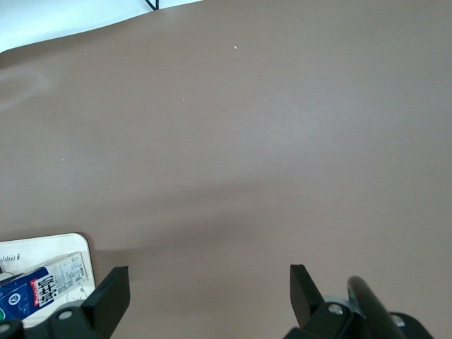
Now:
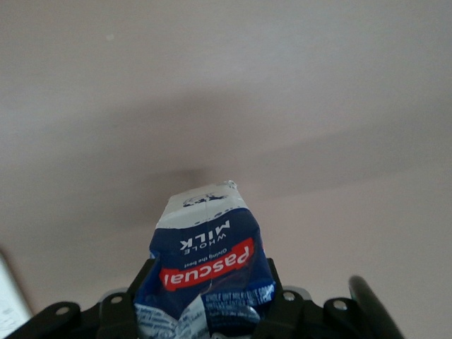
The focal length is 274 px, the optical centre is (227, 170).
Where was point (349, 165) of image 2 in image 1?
[343, 184]
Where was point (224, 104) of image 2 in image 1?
[254, 139]
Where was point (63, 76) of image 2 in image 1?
[155, 120]
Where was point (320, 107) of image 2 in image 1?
[319, 143]
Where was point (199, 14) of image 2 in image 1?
[241, 85]
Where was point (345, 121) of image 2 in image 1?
[337, 152]
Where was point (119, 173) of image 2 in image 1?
[181, 184]
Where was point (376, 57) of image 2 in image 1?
[355, 111]
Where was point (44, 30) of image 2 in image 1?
[149, 94]
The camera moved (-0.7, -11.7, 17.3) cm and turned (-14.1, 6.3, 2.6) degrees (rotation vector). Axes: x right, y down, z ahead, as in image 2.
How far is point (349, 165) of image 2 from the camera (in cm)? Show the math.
Same point in image 1: (343, 184)
Lens distortion: small
Corrected for the turn = (343, 184) rotated by (14.1, -6.3, -2.6) degrees = (310, 112)
Disparity in y = 112 - 165 = -53 px
Pixels from centre = 112 - 170 = -58 px
Depth = (focal length * move down - pixels from centre * move ahead) / disparity = (274 * (-11.7) - (-58) * 17.3) / (-53) = (-3205.8 - (-1003.4)) / (-53) = -2202.4 / (-53) = 41.6 cm
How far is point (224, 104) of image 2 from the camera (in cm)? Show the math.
Same point in image 1: (254, 139)
Lens distortion: small
Corrected for the turn = (254, 139) rotated by (14.1, -6.3, -2.6) degrees = (221, 67)
Disparity in y = 67 - 104 = -37 px
Pixels from centre = 67 - 170 = -103 px
Depth = (focal length * move down - pixels from centre * move ahead) / disparity = (274 * (-11.7) - (-103) * 17.3) / (-37) = (-3205.8 - (-1781.9)) / (-37) = -1423.9 / (-37) = 38.5 cm
